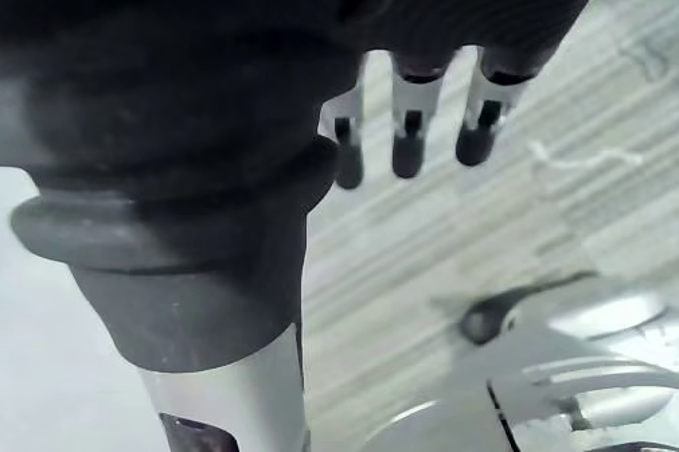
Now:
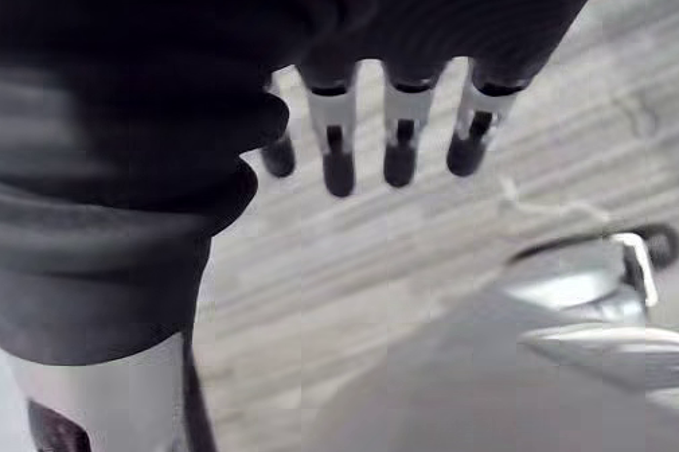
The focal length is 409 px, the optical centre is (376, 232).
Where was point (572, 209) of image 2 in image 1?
[604, 158]
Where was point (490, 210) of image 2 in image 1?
[524, 175]
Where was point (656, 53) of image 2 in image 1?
[651, 1]
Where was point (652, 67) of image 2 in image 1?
[650, 15]
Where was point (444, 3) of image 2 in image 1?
on the gripper
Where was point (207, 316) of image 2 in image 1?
hidden
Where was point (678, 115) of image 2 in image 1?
out of view
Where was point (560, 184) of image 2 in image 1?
[587, 138]
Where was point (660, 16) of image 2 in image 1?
out of view
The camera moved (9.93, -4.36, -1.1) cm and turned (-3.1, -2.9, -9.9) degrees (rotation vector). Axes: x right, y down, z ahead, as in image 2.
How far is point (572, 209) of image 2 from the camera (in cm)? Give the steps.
In image 1: (604, 158)
Lens distortion: small
Corrected for the turn = (604, 158) rotated by (3.1, 2.9, 9.9) degrees = (646, 176)
Parallax in x = 646 - 572 = 74 px
Pixels from centre = 646 - 376 = 270 px
Depth = (focal length · move right - pixels from centre · move ahead) / parallax = (409 · 9.93 - 270 · (-1.1)) / 74 = (4061.37 - (-297)) / 74 = 4358.37 / 74 = 58.9 cm
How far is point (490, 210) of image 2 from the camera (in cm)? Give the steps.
In image 1: (524, 175)
Lens distortion: small
Corrected for the turn = (524, 175) rotated by (3.1, 2.9, 9.9) degrees = (559, 180)
Parallax in x = 559 - 490 = 69 px
Pixels from centre = 559 - 376 = 183 px
Depth = (focal length · move right - pixels from centre · move ahead) / parallax = (409 · 9.93 - 183 · (-1.1)) / 69 = (4061.37 - (-201.3)) / 69 = 4262.67 / 69 = 61.8 cm
